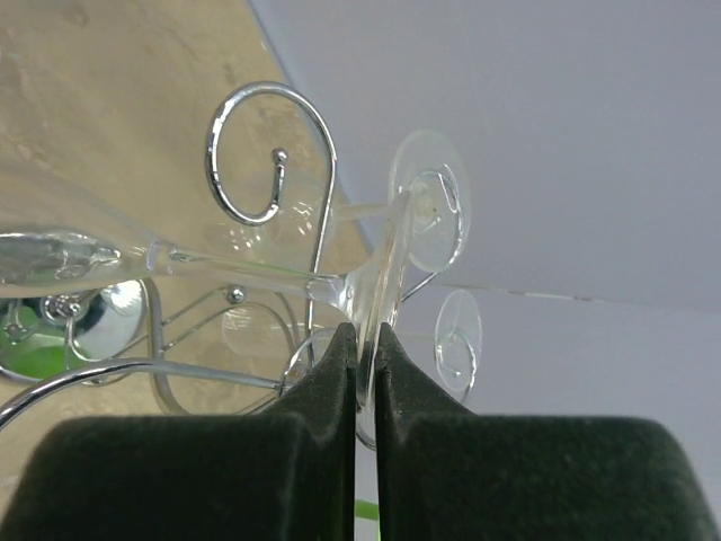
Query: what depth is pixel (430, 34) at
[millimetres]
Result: 469 mm
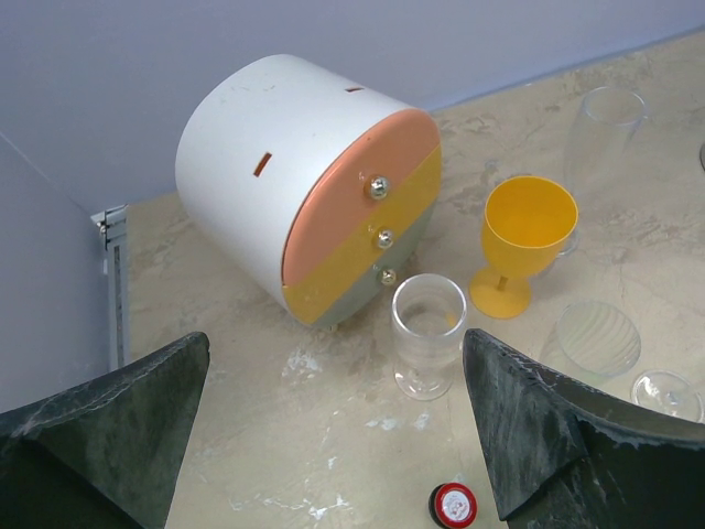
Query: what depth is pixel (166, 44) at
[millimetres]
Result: 525 mm
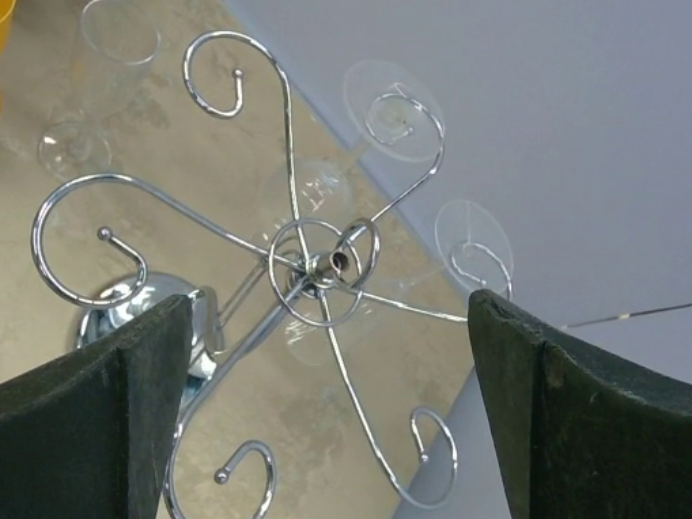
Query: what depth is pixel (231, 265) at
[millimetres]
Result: 596 mm
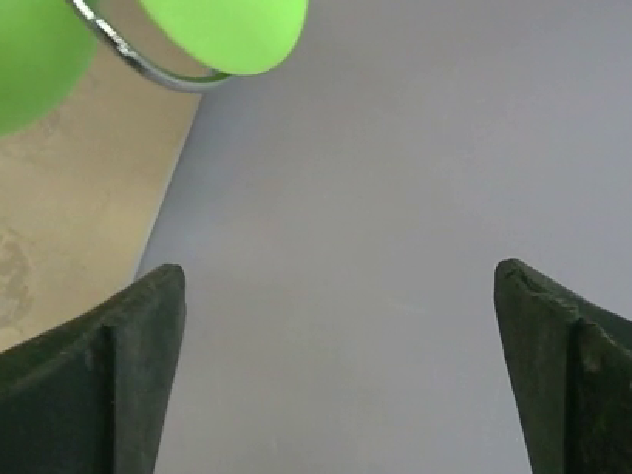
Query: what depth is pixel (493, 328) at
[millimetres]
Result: 366 mm
